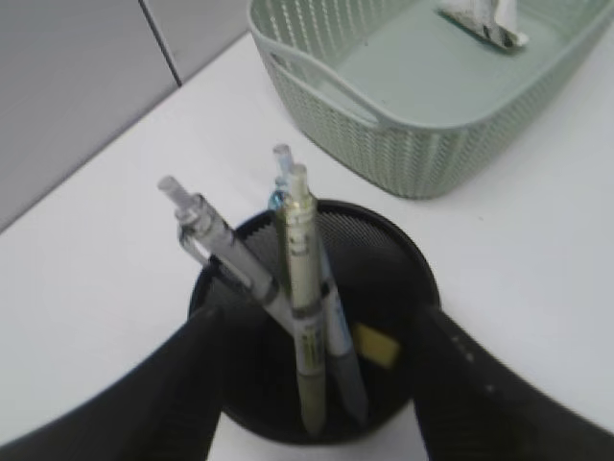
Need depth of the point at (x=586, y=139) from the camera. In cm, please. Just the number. 29.2
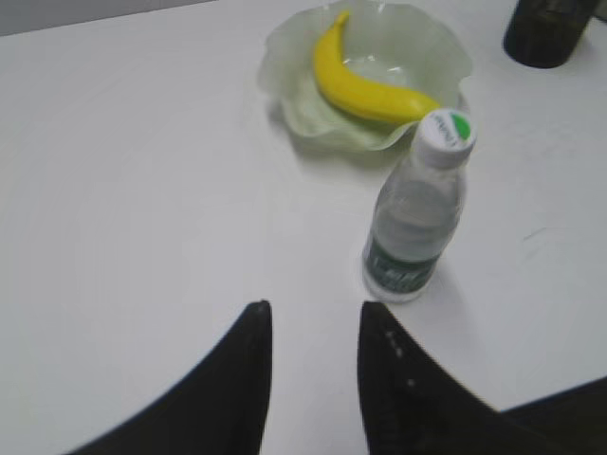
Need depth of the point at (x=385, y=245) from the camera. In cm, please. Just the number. 31.1
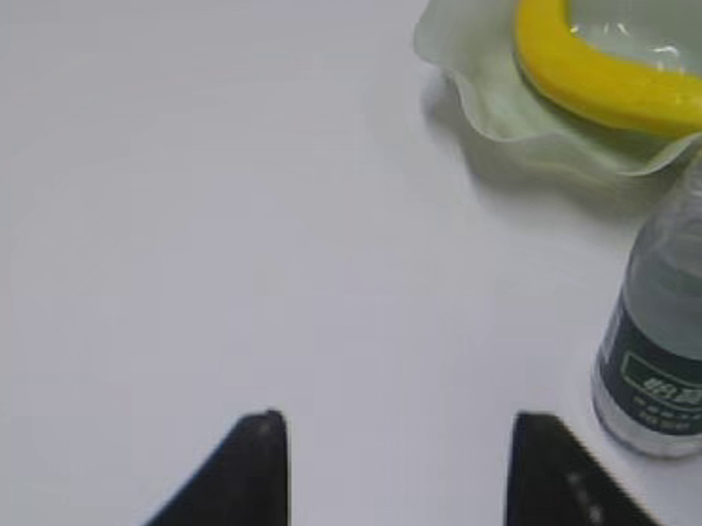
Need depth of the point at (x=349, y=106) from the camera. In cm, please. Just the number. 54.6
